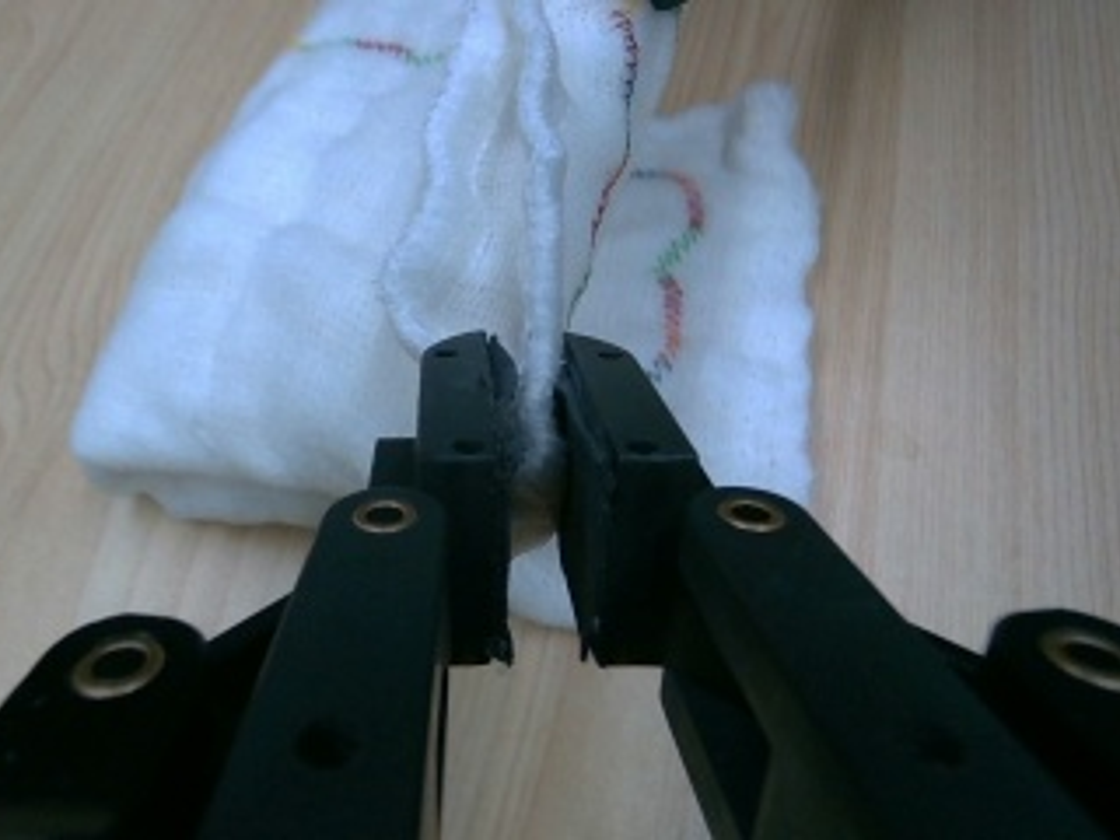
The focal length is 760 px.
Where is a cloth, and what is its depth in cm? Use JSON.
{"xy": [446, 187], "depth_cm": 10.3}
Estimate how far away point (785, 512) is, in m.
0.075
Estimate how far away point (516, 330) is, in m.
0.103
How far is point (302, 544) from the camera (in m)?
0.161
